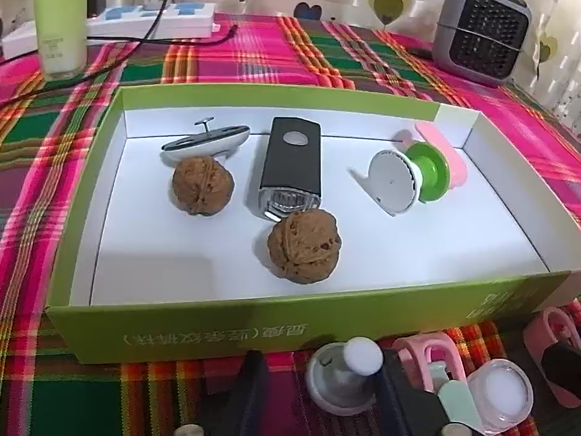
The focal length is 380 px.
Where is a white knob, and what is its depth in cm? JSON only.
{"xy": [363, 357], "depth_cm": 10.8}
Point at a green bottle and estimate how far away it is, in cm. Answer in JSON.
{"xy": [52, 10], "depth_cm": 19.2}
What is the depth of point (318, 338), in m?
0.131
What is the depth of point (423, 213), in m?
0.204
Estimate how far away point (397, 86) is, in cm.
33.0
